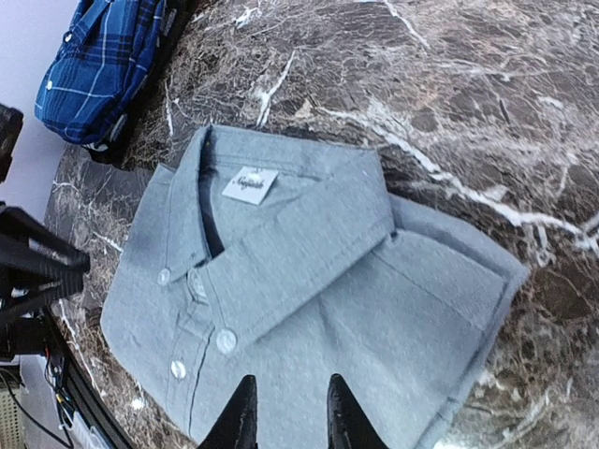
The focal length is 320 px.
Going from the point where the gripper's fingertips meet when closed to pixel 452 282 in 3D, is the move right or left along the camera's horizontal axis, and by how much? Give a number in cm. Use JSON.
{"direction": "right", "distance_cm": 6.9}

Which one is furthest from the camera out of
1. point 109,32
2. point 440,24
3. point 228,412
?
point 109,32

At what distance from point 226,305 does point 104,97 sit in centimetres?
29.9

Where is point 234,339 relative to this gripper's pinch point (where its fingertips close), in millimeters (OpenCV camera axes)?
(-29, 5, 59)

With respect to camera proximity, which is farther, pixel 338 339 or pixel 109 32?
pixel 109 32

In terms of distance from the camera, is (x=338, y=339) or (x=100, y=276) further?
(x=100, y=276)

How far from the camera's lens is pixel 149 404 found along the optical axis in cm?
25.4

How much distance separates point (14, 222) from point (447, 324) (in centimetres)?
27.9

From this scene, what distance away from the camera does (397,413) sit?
5.12 inches

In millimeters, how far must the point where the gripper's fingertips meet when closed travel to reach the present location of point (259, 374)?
73

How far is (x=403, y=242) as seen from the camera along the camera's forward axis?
0.134 m

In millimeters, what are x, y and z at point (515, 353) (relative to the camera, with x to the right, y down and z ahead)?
(114, 65, 127)

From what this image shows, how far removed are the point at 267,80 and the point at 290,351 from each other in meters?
0.200

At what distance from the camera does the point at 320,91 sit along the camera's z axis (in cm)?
21.3

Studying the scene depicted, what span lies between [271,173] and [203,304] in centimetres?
8.8

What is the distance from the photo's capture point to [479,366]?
0.384 ft

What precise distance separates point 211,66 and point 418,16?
0.645ft

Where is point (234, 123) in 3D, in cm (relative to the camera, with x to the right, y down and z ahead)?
(-4.6, -8.3, 25.0)

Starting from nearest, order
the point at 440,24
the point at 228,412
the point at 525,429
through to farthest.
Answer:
1. the point at 228,412
2. the point at 525,429
3. the point at 440,24

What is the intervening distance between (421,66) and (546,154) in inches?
3.71

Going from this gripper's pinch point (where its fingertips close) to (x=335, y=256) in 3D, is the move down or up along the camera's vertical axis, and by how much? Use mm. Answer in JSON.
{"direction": "up", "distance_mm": 38}

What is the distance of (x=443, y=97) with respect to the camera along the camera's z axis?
0.167 meters

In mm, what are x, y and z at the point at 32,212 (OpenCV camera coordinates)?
(-516, -25, 495)

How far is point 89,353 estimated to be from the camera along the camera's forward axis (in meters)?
0.326

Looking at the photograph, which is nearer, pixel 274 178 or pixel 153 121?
pixel 274 178

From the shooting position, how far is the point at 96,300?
0.327m

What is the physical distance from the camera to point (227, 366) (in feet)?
0.539
